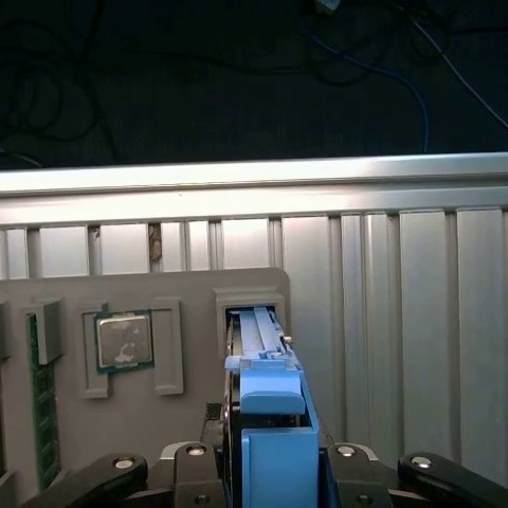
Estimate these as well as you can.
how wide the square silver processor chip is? About 1.3 in.
